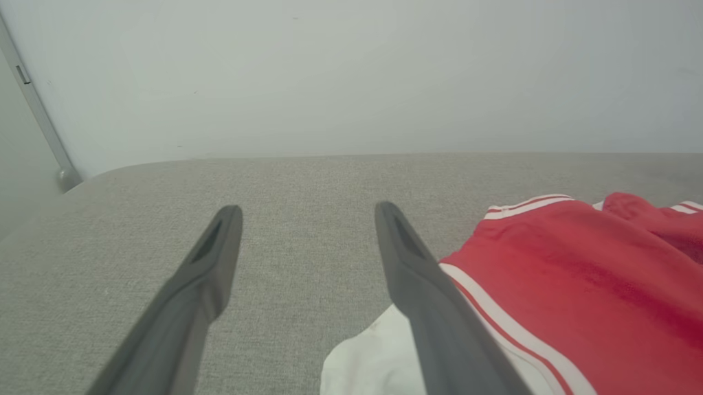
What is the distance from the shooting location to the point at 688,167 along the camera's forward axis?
417 millimetres

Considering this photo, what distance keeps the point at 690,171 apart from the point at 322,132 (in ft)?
1.749

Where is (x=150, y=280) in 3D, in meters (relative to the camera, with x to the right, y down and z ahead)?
(-0.163, 0.068, 0.261)

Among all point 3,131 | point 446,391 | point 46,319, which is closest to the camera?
point 446,391

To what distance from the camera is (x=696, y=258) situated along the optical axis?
23.6 centimetres

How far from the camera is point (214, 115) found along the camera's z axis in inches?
25.51

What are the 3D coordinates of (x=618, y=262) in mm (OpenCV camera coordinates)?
(175, 42, 230)

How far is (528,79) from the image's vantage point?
60.2 cm

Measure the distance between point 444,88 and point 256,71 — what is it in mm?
343

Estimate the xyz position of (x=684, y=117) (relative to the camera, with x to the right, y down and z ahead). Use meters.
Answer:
(0.615, -0.147, 0.633)

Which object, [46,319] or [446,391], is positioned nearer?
[446,391]

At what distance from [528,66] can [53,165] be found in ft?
3.181

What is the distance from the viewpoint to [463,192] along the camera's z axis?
364 millimetres

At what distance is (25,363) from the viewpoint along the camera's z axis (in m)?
0.202

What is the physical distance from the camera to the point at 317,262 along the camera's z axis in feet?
0.900

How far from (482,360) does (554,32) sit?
0.662 m

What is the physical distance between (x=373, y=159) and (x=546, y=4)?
0.391 m

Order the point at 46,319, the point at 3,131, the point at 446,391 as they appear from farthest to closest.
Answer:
the point at 3,131 > the point at 46,319 > the point at 446,391

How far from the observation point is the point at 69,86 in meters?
0.618

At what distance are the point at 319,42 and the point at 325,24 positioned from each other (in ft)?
0.102

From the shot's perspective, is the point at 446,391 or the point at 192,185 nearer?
the point at 446,391

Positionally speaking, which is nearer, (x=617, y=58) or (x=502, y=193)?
(x=502, y=193)

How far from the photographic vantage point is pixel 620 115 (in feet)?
2.077
